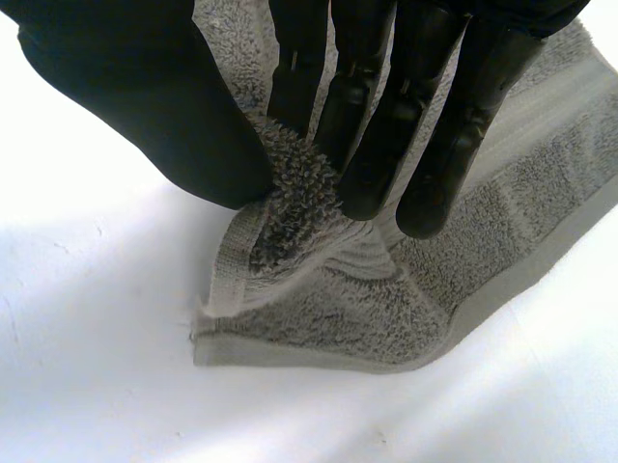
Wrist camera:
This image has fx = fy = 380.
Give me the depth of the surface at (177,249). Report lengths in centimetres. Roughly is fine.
21 cm.
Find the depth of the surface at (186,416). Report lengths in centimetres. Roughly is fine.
The depth is 20 cm.
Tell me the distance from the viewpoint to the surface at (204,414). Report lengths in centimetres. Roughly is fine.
20 cm or so.
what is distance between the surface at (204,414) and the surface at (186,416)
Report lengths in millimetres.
About 9 mm.
